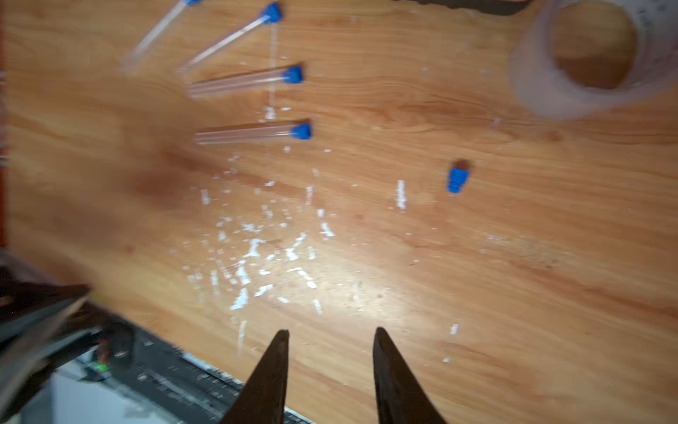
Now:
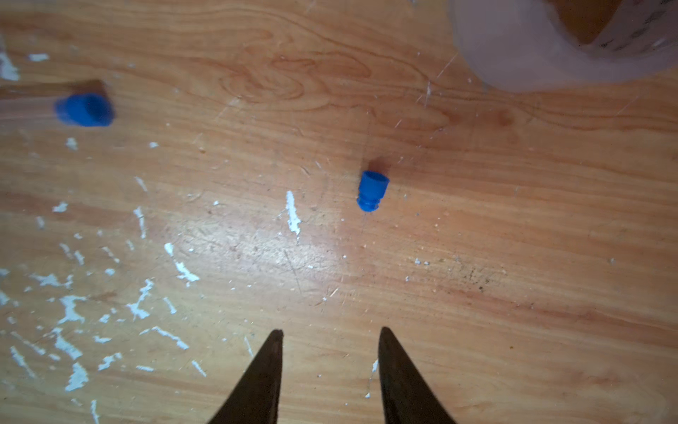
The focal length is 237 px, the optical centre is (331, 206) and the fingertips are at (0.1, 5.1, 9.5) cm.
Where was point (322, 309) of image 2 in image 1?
[414, 269]
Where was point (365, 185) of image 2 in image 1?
[451, 177]
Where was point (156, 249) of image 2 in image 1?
[312, 212]
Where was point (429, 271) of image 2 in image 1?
[501, 246]
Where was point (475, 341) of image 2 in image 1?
[548, 320]
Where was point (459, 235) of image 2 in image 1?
[526, 219]
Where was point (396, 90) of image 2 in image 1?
[475, 120]
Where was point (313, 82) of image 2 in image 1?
[422, 117]
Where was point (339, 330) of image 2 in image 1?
[426, 289]
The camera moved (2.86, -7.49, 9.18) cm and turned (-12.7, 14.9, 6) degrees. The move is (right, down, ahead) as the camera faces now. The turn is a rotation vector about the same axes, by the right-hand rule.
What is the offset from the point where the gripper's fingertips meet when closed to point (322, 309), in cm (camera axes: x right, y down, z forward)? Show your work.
In image 1: (414, 269)
Lens distortion: small
With the camera's turn undone = (414, 269) rotated by (12.7, -14.9, -6) degrees = (351, 208)
Parallax in y = 208 - 309 = -101 px
Pixels from centre = 208 - 206 = 2 px
Depth = (focal length · move down - pixels from centre · move ahead) / parallax = (237 · (-7.49) - 2 · 9.18) / (-101) = (-1775.13 - 18.36) / (-101) = -1793.49 / (-101) = 17.8 cm
Right of the camera ≈ -0.7 cm
Down from the camera ≈ 7.2 cm
From the fingertips = (right, down, depth) - fingertips = (-0.7, 7.2, 17.8) - (0.1, 5.1, 9.5) = (-0.8, 2.1, 8.3) cm
Between the fingers? no
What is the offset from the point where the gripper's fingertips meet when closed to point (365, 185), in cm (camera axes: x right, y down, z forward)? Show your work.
In image 1: (451, 177)
Lens distortion: small
With the camera's turn undone = (451, 177) rotated by (12.7, -14.9, -6) degrees = (379, 117)
Parallax in y = 117 - 185 = -68 px
Pixels from centre = 117 - 206 = -89 px
Depth = (focal length · move down - pixels from centre · move ahead) / parallax = (237 · (-7.49) - (-89) · 9.18) / (-68) = (-1775.13 - (-817.02)) / (-68) = -958.11 / (-68) = 14.1 cm
Right of the camera = (x - centre x) · depth / focal length = (365 - 331) · 14.1 / 237 = 2.0 cm
Down from the camera = (y - centre y) · depth / focal length = (185 - 206) · 14.1 / 237 = -1.2 cm
From the fingertips = (right, down, depth) - fingertips = (2.0, -1.2, 14.1) - (0.1, 5.1, 9.5) = (1.9, -6.3, 4.6) cm
Between the fingers? no
